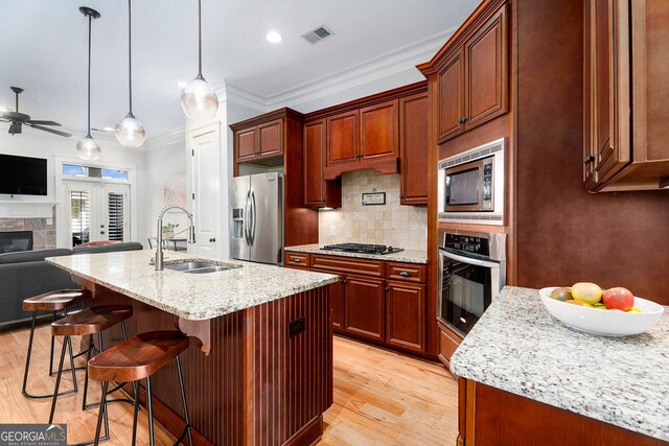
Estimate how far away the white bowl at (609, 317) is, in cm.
87.3
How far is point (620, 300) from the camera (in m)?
0.911
